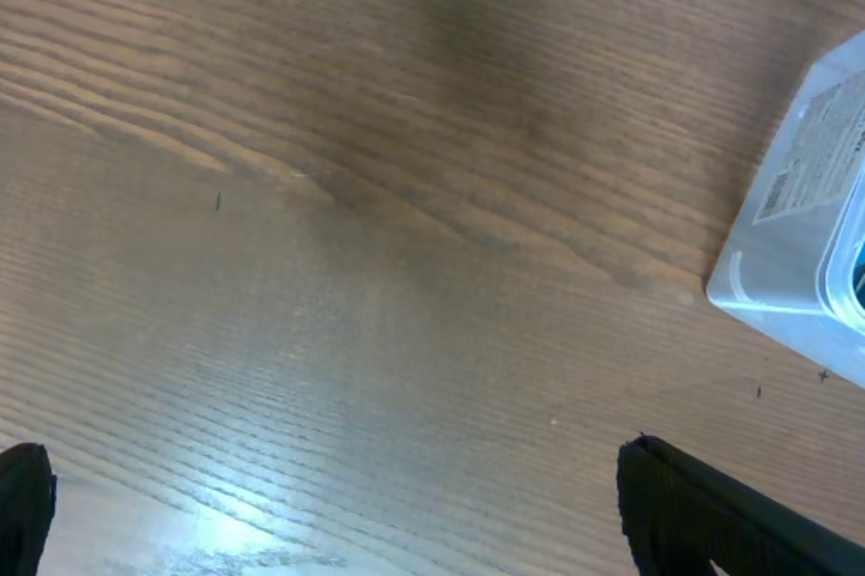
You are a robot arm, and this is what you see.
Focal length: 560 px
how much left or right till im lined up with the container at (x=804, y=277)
19.4 cm to the right
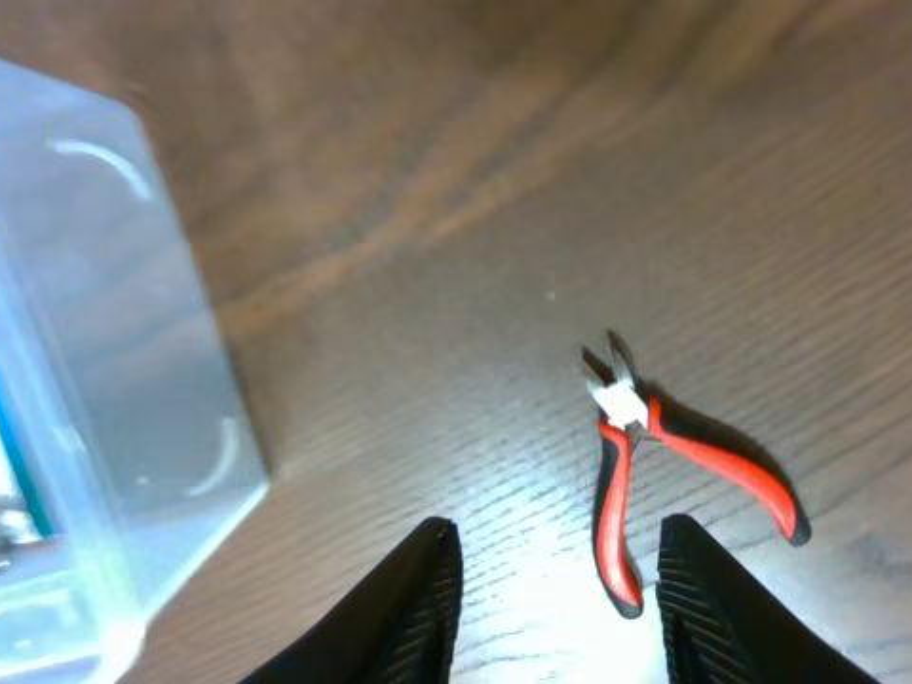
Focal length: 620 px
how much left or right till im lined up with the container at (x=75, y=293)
19.0 cm to the left
